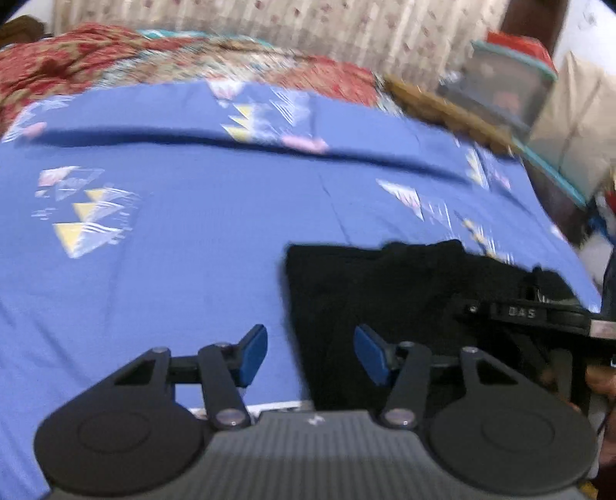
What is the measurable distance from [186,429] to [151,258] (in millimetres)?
220

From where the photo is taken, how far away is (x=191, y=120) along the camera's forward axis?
16.80 inches

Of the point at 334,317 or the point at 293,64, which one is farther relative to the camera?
the point at 293,64

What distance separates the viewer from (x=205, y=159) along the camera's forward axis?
38.7cm

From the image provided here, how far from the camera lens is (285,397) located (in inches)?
7.03

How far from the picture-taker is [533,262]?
1.383 feet

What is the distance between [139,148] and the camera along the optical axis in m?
0.372

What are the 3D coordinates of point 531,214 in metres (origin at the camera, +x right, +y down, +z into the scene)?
(0.569, -0.125, 0.587)

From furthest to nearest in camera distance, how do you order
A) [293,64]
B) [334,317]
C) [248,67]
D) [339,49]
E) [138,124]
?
[339,49], [293,64], [248,67], [138,124], [334,317]

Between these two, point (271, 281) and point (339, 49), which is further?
point (339, 49)

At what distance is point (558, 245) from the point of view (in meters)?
0.520

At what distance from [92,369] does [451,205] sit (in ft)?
1.842

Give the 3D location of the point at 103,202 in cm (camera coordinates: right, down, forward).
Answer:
(-24.6, -7.0, 26.0)

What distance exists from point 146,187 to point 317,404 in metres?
0.311

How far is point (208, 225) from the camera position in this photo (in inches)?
11.25

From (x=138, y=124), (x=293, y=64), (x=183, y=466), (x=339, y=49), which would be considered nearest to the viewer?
(x=183, y=466)

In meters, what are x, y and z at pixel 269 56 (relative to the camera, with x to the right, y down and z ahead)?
(-0.131, -0.591, 0.658)

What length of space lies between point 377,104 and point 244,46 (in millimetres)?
541

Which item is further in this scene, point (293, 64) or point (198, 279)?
point (293, 64)

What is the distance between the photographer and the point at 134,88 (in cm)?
42.6

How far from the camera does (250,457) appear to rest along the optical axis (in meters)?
0.046

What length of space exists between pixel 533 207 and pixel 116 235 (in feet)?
2.920
